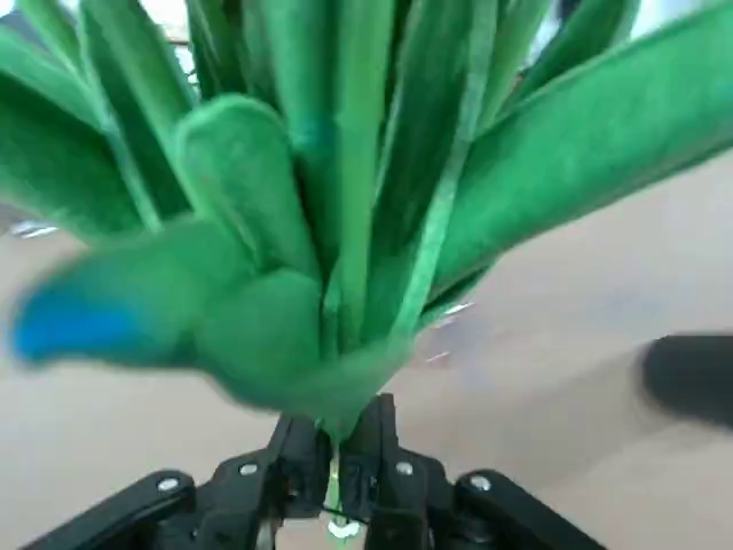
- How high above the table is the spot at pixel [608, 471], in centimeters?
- 0.0 centimetres
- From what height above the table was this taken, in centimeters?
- 55.2 centimetres
